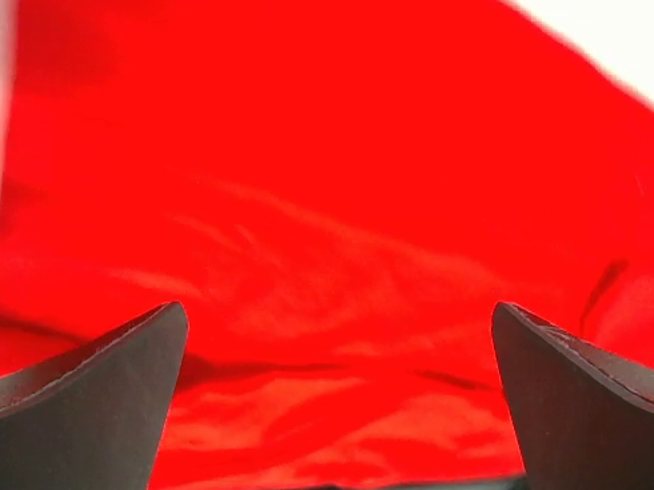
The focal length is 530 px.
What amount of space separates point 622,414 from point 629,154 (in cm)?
22.8

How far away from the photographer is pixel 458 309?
30.4 cm

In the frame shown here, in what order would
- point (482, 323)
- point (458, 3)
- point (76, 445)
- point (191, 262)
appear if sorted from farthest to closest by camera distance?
point (482, 323), point (191, 262), point (458, 3), point (76, 445)

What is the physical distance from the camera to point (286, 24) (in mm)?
171

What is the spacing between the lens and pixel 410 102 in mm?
201

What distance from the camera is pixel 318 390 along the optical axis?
304mm

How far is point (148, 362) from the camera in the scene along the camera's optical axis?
12.4cm

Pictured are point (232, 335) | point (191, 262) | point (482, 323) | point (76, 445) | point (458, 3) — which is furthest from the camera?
point (482, 323)

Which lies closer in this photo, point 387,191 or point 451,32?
point 451,32

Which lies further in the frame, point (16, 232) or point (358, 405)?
point (358, 405)

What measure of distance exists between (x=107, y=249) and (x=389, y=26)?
13.1 cm

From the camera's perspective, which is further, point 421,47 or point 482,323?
point 482,323

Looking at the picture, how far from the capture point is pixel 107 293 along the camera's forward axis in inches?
8.35

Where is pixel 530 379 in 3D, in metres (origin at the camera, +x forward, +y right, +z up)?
(0.118, 0.047, -0.031)

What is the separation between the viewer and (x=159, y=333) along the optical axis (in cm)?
13.1

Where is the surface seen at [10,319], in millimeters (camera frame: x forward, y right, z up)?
(208, -125, -30)

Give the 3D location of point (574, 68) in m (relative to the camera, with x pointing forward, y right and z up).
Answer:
(0.219, 0.105, 0.075)

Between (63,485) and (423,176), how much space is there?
17.9cm

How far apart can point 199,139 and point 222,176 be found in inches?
0.70

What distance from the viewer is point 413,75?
0.637ft

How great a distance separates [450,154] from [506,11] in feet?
0.193

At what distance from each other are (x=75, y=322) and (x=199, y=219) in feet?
0.224

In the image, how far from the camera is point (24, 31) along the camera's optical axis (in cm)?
15.0
